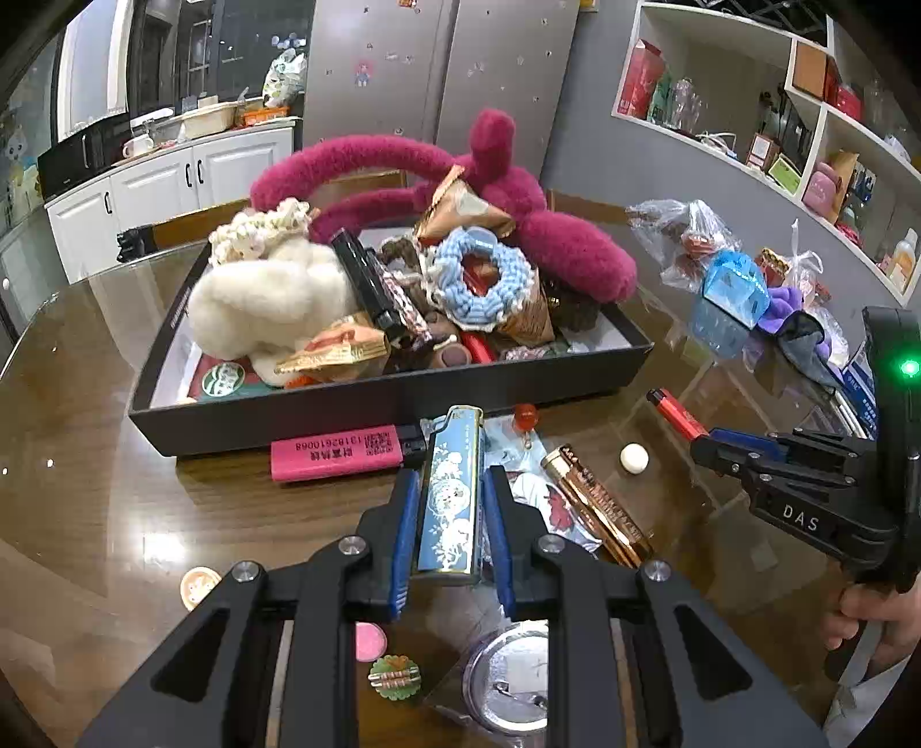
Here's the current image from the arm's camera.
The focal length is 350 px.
If objects are stored in an array ordered by image column, with index 0 at the left, which gets the last index: the crocheted blue scrunchie or the pink lighter?
Answer: The crocheted blue scrunchie.
To swap the crocheted blue scrunchie and the pink lighter, which way should someone at the camera slide the pink lighter, left or right?
Answer: Right.
